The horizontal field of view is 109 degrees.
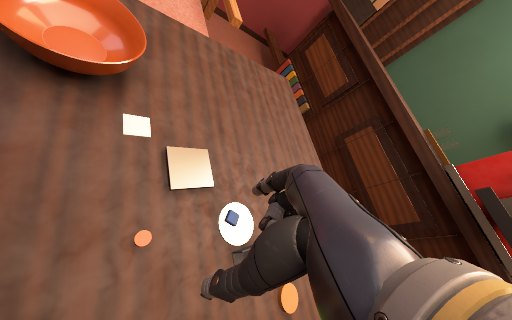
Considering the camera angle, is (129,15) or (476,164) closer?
(129,15)

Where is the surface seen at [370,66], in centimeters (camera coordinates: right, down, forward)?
(93.5, -76.3, 150.1)

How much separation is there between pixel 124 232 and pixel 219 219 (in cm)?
17.8

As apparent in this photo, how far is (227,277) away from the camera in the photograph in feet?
0.40

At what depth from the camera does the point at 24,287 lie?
0.23m

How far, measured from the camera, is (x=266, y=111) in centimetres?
74.5

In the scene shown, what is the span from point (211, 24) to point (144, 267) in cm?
266.5

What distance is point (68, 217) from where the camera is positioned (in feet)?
0.91

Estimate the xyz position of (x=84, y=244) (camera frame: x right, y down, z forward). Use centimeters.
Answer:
(-25.7, 12.6, 27.5)

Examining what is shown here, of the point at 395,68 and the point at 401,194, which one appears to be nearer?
the point at 401,194

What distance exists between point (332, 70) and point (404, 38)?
3.217ft

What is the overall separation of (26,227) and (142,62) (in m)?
0.41

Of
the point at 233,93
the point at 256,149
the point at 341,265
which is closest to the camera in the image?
the point at 341,265

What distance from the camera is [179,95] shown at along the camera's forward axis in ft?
1.64

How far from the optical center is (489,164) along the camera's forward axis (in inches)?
41.08

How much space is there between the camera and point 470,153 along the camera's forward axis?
62.95 inches

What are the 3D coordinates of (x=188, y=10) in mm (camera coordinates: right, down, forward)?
(-411, -911, 1120)

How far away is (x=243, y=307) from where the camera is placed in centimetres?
38.2

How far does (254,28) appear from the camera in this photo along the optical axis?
2703mm

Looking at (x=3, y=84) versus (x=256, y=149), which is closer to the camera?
(x=3, y=84)

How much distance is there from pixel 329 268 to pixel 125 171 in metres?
0.39

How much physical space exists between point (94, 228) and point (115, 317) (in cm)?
13.2

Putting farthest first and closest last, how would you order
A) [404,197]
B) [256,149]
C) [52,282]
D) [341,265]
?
[404,197], [256,149], [52,282], [341,265]
